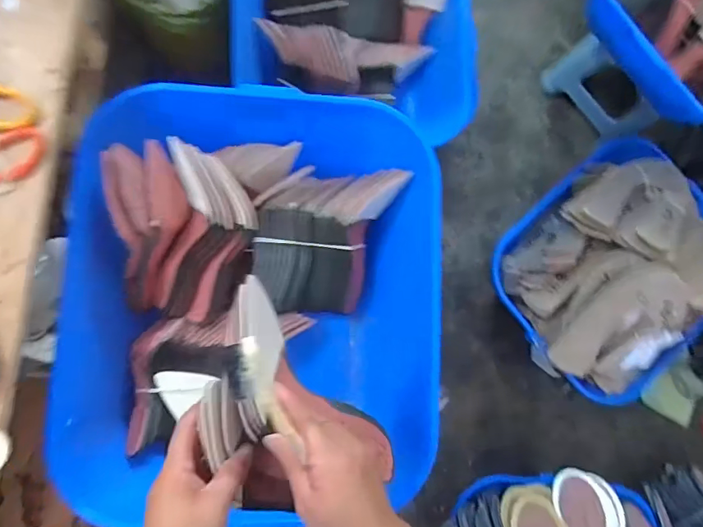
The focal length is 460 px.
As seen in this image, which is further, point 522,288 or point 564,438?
point 564,438

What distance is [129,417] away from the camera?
0.693 meters

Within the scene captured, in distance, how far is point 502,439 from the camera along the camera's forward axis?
1.330 m

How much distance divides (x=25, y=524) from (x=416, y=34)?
1.275m

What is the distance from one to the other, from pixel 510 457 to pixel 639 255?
65.9 cm

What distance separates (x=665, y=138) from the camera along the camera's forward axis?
1.238 m

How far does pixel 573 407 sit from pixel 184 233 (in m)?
1.165

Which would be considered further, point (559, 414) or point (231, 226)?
point (559, 414)

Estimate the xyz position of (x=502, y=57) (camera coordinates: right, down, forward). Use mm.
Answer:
(457, -624, 1404)

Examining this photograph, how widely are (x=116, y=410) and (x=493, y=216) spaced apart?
3.539 ft

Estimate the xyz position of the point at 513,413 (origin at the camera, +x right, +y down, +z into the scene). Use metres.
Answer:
(0.462, 0.426, 1.318)

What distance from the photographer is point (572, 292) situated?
1100 mm

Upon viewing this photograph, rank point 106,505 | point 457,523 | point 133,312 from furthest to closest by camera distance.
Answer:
point 457,523, point 133,312, point 106,505

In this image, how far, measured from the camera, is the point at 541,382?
1310 millimetres

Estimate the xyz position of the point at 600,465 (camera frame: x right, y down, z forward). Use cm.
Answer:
(70.1, 56.9, 130.7)

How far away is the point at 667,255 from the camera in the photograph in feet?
3.364

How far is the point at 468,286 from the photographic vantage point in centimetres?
130.3

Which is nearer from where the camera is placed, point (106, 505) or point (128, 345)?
point (106, 505)

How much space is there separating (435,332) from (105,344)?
48.3 cm

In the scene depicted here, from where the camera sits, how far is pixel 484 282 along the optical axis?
129.3 centimetres

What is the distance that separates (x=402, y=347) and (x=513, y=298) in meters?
0.596

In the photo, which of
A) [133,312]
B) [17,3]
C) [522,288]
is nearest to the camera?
[17,3]

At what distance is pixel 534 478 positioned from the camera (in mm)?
1085
